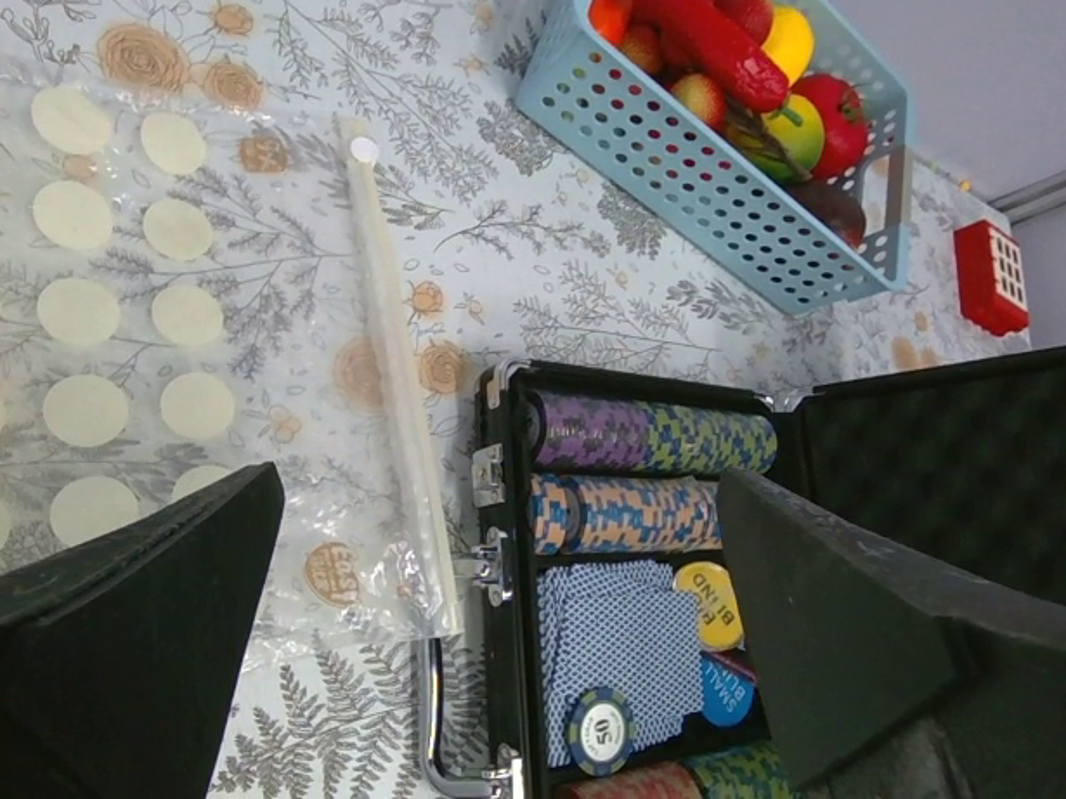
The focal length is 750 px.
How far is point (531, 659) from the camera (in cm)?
33.8
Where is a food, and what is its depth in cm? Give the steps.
Location: (822, 89)
Opposite edges: (823, 75), (845, 170)
Span in the image = sqrt((845 - 823)**2 + (170 - 75)**2) = 98 px
True span ~ 7.4 cm
Depth = focal length * true span / span in the image = 750 * 7.4 / 98 = 56.6 cm
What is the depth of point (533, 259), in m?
0.447
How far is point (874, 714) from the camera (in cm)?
8.5
